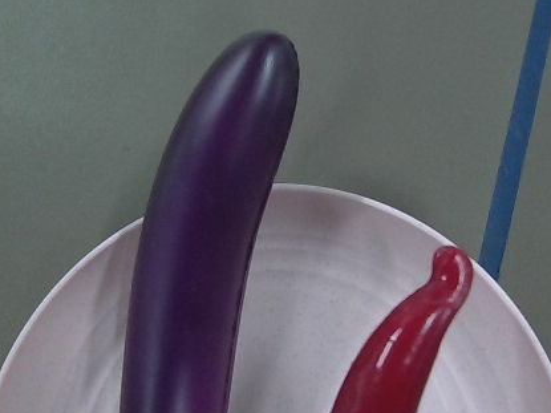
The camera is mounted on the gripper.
The point at (454, 359) closer than 40 centimeters to the lens? Return a boolean. -> true
The point at (280, 361) closer than 45 centimeters to the lens? Return a boolean. -> true
The point at (271, 310) closer than 50 centimeters to the lens? Return a boolean. -> true
